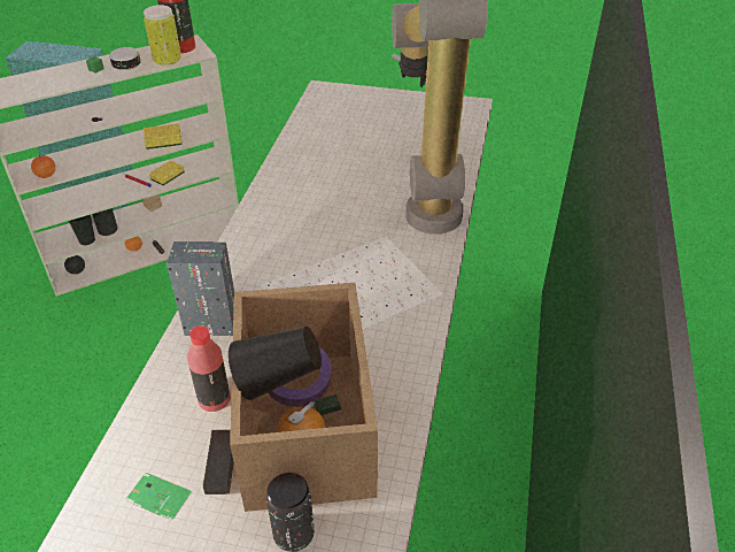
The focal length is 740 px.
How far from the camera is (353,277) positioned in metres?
1.486

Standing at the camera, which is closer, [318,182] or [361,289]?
[361,289]

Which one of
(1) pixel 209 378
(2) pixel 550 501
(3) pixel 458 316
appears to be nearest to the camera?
(1) pixel 209 378

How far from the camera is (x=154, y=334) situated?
232.1 cm

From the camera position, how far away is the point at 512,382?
2.171 meters

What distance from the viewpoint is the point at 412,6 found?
1624mm

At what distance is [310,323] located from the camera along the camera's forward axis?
4.138ft

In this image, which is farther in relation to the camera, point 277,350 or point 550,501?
point 550,501

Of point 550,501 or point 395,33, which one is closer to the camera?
point 550,501

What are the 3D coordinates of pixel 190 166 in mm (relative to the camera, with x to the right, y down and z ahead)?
(-606, -375, 2518)

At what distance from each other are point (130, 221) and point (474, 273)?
119.1 centimetres

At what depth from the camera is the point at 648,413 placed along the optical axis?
75.2 centimetres

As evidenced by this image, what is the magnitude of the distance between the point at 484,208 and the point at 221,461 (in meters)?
1.868

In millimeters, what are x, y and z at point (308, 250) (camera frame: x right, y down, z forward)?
(-124, -54, 1551)

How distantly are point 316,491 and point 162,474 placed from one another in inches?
9.94

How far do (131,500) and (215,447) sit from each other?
14.4cm

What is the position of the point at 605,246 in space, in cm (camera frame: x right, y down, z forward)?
(38.8, -4.8, 119.9)

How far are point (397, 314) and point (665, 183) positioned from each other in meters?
0.617

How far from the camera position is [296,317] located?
1248 mm

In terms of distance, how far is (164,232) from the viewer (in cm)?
268.6

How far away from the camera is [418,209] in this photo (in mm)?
1595

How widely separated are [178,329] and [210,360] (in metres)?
0.244

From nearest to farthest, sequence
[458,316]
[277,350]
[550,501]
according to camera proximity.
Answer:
[277,350] < [550,501] < [458,316]
